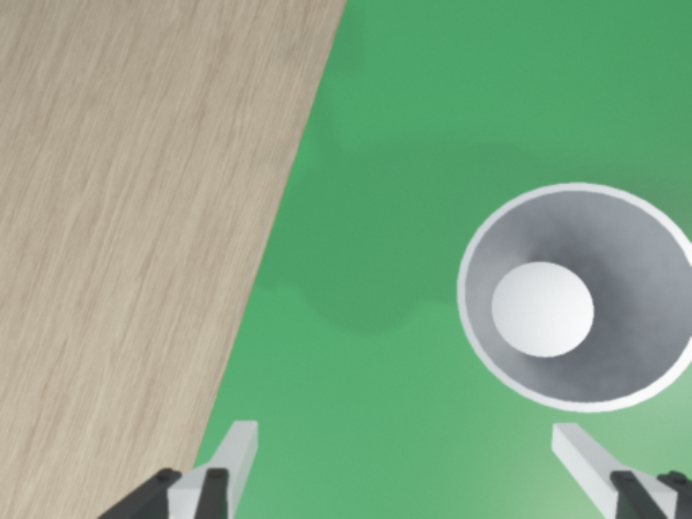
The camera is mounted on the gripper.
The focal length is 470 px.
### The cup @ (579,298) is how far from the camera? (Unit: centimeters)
Roughly 27.9 centimeters.

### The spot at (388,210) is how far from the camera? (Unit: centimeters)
Roughly 32.3 centimeters.

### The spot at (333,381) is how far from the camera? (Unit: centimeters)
Roughly 31.4 centimeters.

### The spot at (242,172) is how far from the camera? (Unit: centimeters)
Roughly 108.7 centimeters.

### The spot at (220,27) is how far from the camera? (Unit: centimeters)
Roughly 116.8 centimeters.

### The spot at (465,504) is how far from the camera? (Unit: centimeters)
Roughly 28.1 centimeters.

